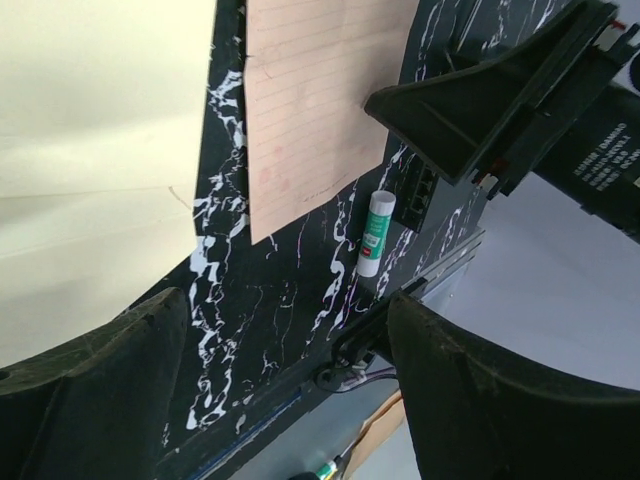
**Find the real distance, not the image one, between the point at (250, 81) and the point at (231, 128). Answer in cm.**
around 2.4 cm

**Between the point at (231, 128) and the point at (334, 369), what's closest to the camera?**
the point at (231, 128)

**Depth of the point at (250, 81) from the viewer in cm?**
around 19.9 cm

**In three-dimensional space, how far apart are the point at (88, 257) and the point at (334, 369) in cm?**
around 35.9 cm

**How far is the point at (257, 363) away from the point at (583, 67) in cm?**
around 29.1 cm

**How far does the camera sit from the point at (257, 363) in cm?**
around 35.4 cm

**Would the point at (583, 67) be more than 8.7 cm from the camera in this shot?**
yes

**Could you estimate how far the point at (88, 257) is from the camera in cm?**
around 17.9 cm

